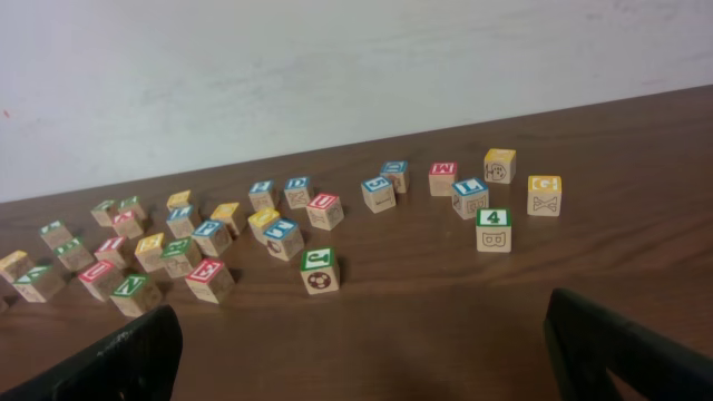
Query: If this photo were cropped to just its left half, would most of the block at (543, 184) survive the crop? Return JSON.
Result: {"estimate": "no"}
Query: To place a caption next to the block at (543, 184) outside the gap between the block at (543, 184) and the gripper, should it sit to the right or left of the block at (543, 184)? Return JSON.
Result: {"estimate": "right"}
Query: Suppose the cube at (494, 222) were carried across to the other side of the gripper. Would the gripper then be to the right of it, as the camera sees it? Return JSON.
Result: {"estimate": "yes"}
